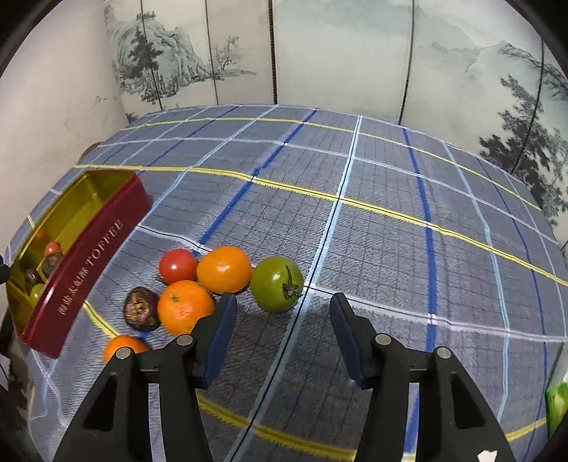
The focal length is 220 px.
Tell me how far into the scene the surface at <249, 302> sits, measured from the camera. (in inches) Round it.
Measured from the camera, the surface at <249, 302> is 6 inches away.
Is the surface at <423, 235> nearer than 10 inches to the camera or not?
Yep.
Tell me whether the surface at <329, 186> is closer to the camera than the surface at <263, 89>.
Yep.
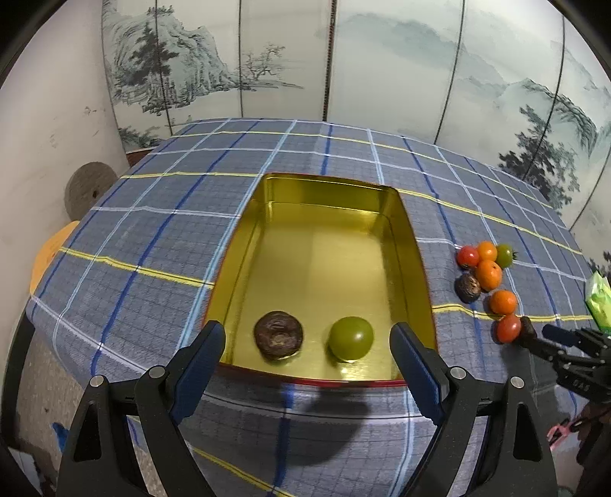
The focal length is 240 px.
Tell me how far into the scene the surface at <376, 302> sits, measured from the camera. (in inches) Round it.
Measured from the camera, the surface at <376, 302> is 9 inches away.
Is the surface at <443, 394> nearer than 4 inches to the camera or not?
Yep.
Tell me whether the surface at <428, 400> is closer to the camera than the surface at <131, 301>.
Yep.
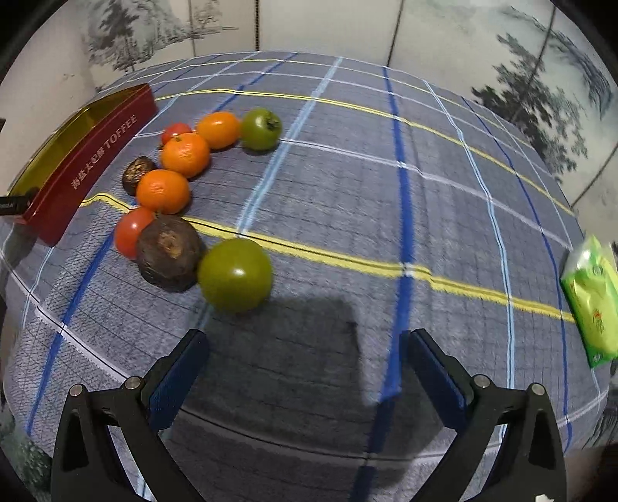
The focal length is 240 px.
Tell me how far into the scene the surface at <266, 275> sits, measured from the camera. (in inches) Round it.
Measured from the camera, the surface at <266, 275> is 4 inches away.
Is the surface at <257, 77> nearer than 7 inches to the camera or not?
Nope.
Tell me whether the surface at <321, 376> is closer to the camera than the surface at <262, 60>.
Yep.
